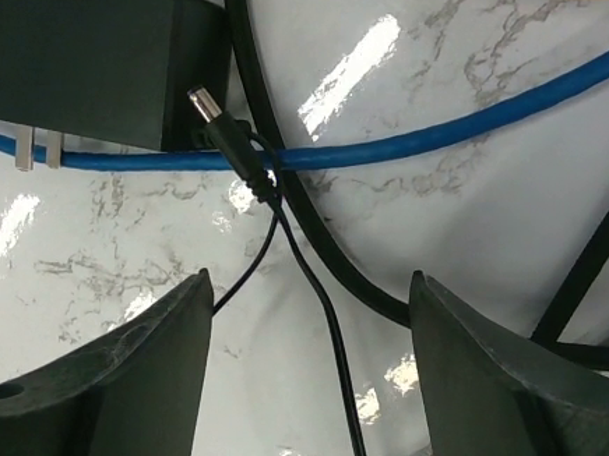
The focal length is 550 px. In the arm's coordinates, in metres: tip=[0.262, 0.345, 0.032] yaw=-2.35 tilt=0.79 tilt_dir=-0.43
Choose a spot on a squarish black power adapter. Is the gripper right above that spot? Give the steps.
Squarish black power adapter: at (83, 62)
Spot straight below the gripper: (327, 276)
Gap right in the image: about -0.063 m
Gap up in the image: about 0.063 m
Image right, in the arm's axes = (cos(yaw), sin(yaw)) = (cos(-2.35), sin(-2.35)) = (-0.703, -0.711)
Image up, in the arm's axes = (-sin(yaw), cos(yaw)) = (0.711, -0.703)
Move = gap right * image right + gap up * image up = -0.063 * (-0.703, -0.711) + 0.063 * (0.711, -0.703) = (0.089, 0.001) m
Target = tip + move = (0.262, 0.345) + (0.089, 0.001) = (0.351, 0.346) m
Length of the move = sqrt(0.089^2 + 0.001^2) = 0.089 m
Lined up (within 0.02 m)? 0.089 >= 0.02, so no
